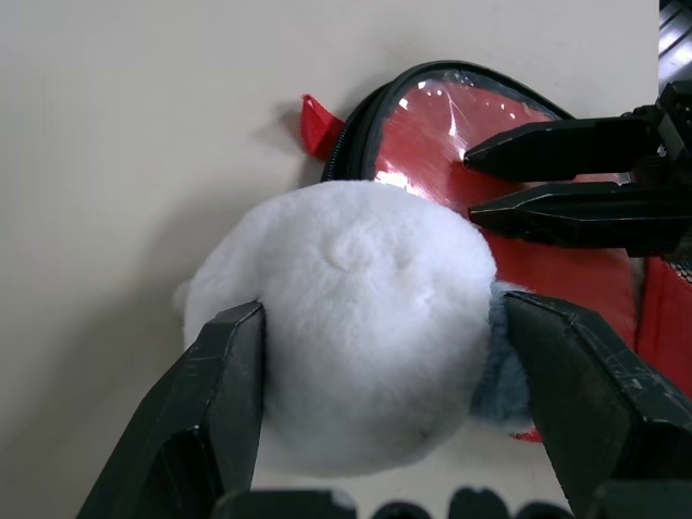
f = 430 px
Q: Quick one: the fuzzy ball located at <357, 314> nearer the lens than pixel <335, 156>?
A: Yes.
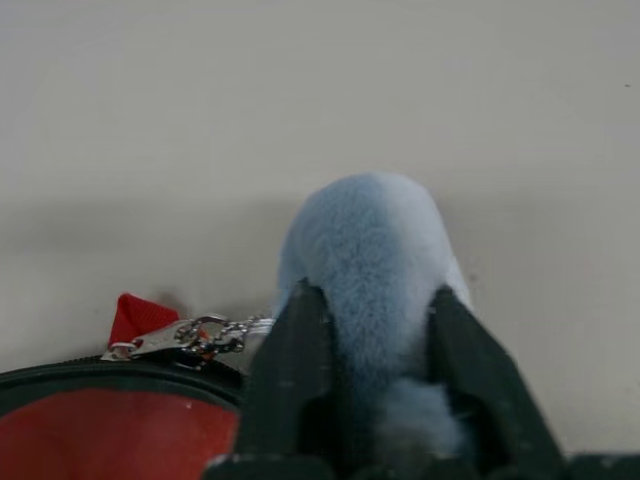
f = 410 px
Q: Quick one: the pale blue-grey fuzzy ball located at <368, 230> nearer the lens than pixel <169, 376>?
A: Yes.
